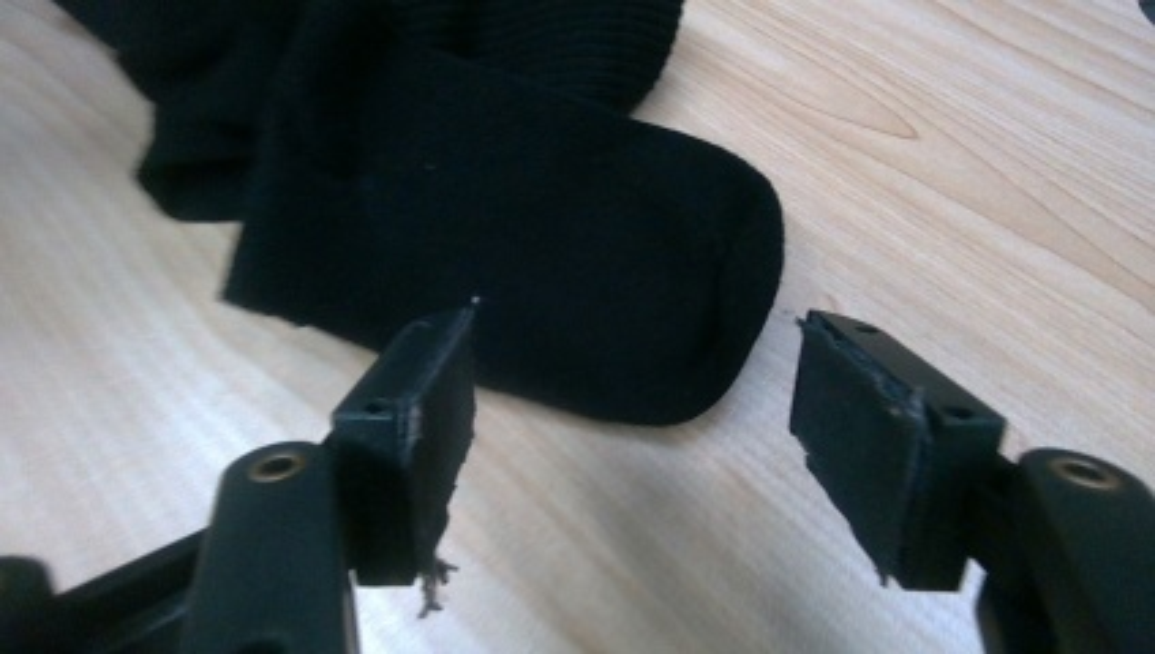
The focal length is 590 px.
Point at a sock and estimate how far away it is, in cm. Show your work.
Location: (456, 186)
Opposite edges: (262, 142), (766, 310)
Span in pixels = √((766 - 262)² + (310 - 142)²) = 531 px
Real span ≈ 12.7 cm
Distance = focal length · real span / span in pixels = 590 · 12.7 / 531 = 14.1 cm
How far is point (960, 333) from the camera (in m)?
0.145
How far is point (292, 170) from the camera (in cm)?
14.4
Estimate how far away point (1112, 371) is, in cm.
13.9
